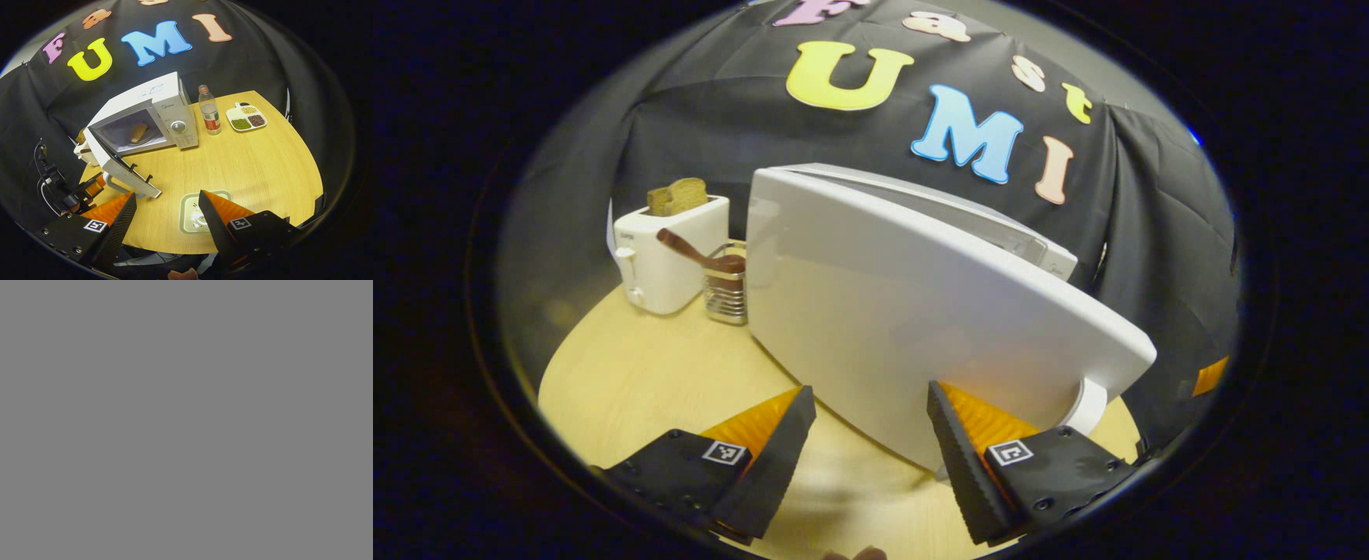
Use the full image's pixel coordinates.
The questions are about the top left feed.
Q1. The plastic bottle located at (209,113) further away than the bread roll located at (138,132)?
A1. No

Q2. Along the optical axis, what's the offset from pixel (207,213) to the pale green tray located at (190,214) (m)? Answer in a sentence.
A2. The gap is 0.187 m.

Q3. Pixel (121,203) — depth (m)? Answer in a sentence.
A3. Its depth is about 0.101 m.

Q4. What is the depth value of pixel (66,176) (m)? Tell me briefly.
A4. Maybe 0.686 m.

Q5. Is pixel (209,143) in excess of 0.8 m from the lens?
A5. No

